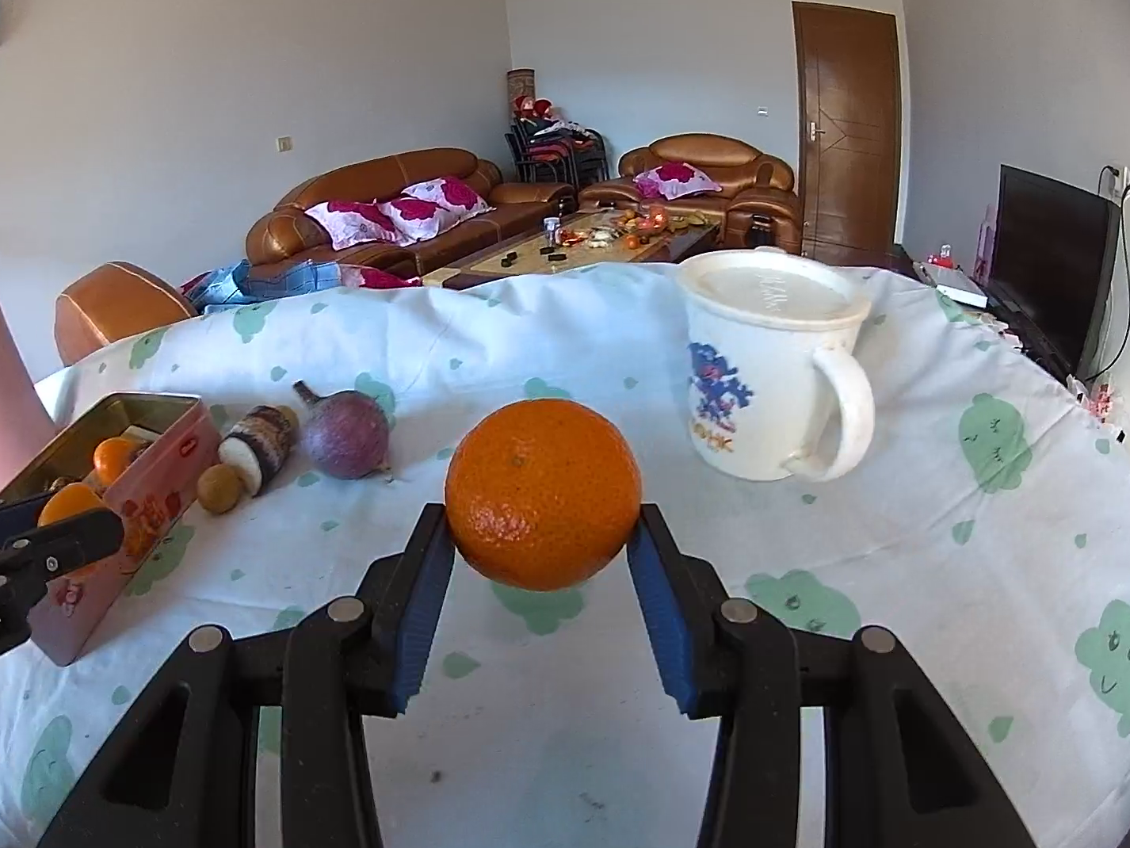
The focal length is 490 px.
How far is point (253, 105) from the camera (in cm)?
210.4
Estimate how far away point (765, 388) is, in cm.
20.1
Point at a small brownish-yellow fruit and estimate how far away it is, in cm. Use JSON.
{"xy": [221, 483], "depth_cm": 23.7}
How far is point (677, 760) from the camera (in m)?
0.12
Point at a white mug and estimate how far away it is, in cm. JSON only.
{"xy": [776, 322], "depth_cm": 17.8}
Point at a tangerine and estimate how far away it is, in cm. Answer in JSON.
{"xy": [542, 487], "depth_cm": 10.1}
